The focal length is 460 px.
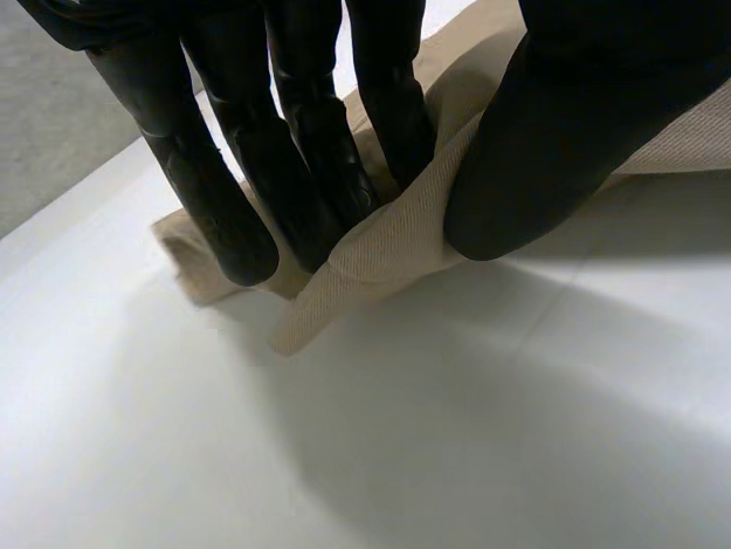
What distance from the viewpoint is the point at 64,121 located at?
1.602 feet

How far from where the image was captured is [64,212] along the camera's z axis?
434 millimetres

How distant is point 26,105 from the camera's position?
1.527 feet

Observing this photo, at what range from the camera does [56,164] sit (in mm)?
494

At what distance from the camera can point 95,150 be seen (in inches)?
20.17

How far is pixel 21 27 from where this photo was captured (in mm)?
447

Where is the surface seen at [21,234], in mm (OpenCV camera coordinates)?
(-334, -39, 445)

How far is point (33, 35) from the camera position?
455 mm

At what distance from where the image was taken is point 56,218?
1.419 feet

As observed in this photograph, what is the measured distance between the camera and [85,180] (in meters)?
0.49
